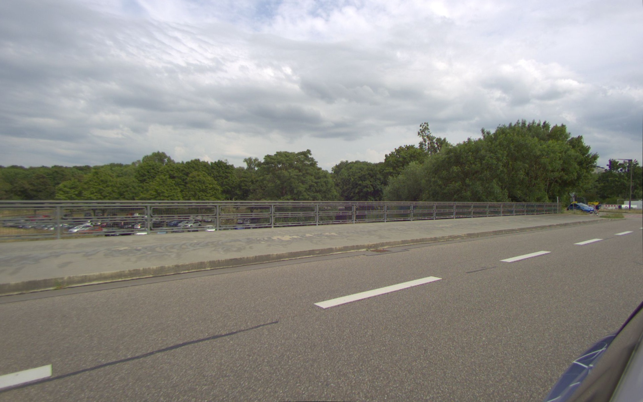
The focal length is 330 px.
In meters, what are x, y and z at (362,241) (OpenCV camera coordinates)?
(1.40, 1.33, 10.32)

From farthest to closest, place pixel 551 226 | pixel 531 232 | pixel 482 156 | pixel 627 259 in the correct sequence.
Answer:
pixel 482 156 > pixel 551 226 > pixel 531 232 > pixel 627 259

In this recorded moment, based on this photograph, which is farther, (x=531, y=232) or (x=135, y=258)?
(x=531, y=232)

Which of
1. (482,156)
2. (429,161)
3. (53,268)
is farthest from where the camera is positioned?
(429,161)

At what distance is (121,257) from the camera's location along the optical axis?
23.4 feet

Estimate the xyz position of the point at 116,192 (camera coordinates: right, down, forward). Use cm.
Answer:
(-4779, -116, 7911)

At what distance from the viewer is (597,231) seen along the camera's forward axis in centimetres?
1608

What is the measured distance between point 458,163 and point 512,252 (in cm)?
2335

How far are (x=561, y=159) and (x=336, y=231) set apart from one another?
84.1 ft

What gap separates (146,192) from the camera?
74.4 metres

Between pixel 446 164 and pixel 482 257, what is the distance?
85.1ft

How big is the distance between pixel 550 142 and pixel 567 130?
12.5 feet

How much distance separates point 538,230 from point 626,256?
828 cm

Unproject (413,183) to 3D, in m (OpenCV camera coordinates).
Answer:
(13.47, -1.86, 46.71)

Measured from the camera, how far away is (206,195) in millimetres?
74298

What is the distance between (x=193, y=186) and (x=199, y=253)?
67.8m

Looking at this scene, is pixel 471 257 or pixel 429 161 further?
pixel 429 161

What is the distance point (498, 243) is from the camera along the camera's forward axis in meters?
11.6

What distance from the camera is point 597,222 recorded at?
22854 millimetres

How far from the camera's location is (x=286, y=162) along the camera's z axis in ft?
199

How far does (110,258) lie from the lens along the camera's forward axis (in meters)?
7.02

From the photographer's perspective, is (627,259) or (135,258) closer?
(135,258)

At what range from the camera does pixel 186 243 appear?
9.16 meters
